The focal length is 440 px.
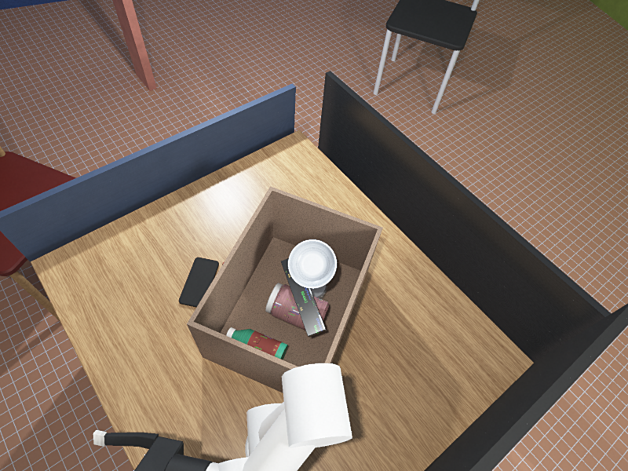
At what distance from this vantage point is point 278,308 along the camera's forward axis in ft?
3.552

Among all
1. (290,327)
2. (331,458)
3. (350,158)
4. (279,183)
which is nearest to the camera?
(331,458)

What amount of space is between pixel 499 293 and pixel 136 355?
997mm

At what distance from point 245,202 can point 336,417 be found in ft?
2.775

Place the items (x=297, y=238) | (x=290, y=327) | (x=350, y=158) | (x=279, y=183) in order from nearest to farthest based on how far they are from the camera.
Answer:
(x=290, y=327) → (x=297, y=238) → (x=279, y=183) → (x=350, y=158)

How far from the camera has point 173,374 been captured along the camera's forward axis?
3.476 feet

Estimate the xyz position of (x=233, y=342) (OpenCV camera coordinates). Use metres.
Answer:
(-0.162, 0.216, 0.888)

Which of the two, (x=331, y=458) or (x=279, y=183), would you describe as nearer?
(x=331, y=458)

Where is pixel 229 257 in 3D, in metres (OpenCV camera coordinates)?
(-0.190, 0.049, 0.994)

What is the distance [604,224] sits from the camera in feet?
7.628

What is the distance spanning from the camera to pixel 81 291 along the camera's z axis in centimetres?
115.9

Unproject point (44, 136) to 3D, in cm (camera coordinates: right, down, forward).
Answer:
(-146.9, -53.7, 240.1)

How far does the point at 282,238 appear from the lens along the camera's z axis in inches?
50.07

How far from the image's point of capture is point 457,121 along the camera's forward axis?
8.811 feet

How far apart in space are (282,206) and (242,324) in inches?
12.68

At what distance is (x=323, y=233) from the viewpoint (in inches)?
46.04

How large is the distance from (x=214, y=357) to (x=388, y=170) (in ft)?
2.562

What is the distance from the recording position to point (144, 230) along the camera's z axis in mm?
1274

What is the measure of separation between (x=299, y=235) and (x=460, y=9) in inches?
79.80

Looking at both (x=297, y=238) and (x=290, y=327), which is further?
(x=297, y=238)

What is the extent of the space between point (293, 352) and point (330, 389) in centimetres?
47.3

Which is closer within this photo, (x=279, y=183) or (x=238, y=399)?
(x=238, y=399)

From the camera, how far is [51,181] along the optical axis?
167.4 cm
